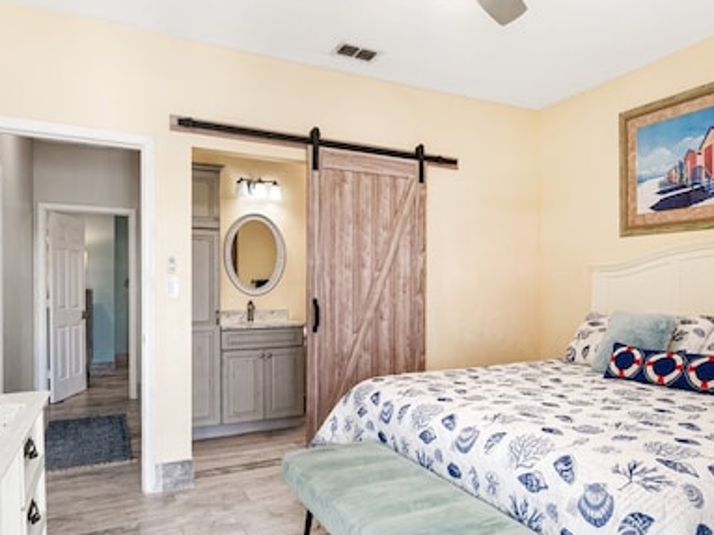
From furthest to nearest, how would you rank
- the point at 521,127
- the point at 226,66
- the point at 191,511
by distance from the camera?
the point at 521,127 → the point at 226,66 → the point at 191,511

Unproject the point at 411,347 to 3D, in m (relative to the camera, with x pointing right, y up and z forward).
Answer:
(0.44, -0.64, 4.20)

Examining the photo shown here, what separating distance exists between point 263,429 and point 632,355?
311 cm

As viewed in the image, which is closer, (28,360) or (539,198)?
(539,198)

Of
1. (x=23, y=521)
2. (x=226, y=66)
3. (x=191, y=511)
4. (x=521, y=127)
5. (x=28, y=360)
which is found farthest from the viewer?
(x=28, y=360)

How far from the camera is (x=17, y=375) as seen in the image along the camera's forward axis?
5.52m

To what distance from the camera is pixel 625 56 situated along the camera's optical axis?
3585 millimetres

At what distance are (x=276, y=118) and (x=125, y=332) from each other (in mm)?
5946

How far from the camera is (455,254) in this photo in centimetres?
442

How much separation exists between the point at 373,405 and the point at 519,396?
756 millimetres

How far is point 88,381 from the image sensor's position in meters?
7.01

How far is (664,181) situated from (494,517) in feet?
9.25

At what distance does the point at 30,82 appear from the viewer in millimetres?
3245

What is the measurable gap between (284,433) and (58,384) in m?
2.81

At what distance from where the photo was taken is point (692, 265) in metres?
3.25

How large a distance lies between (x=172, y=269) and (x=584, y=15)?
9.57ft

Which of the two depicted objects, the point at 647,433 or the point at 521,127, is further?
the point at 521,127

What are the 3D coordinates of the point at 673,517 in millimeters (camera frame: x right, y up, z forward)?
(845, -665, 1334)

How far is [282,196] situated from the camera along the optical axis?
5.23 m

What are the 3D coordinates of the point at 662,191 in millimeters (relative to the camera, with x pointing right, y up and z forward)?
(2114, 525, 3530)

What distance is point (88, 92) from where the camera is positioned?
336cm

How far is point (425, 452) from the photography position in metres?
2.28

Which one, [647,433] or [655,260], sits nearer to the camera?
[647,433]
